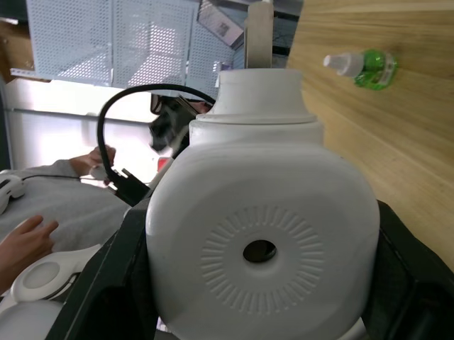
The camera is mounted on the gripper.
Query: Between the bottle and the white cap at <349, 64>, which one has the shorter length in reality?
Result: white cap
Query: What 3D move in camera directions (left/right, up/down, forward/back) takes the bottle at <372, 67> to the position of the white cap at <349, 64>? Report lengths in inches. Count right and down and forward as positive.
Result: -1.2, -0.1, -0.1
